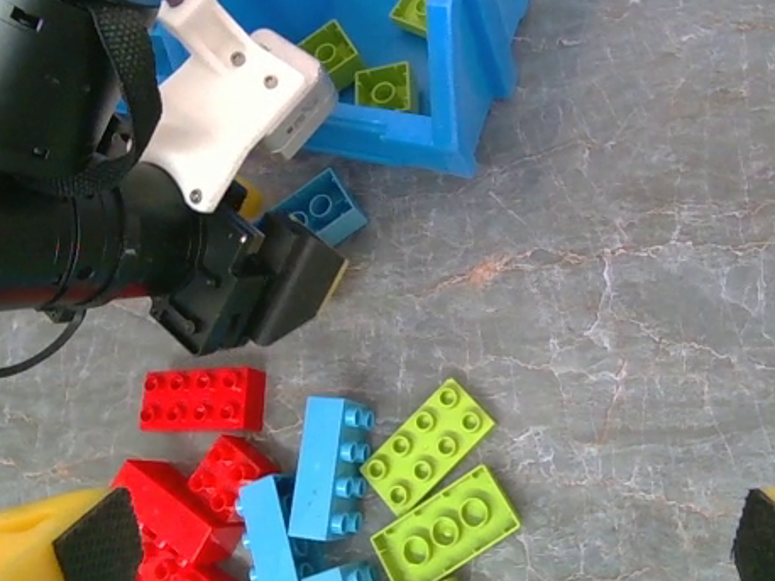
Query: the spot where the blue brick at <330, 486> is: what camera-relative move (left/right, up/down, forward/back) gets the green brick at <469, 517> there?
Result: 0.063 m to the left, 0.014 m up and 0.001 m back
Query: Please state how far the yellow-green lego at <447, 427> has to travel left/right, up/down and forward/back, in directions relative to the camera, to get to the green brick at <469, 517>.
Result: 0.010 m to the right, 0.038 m down and 0.014 m back
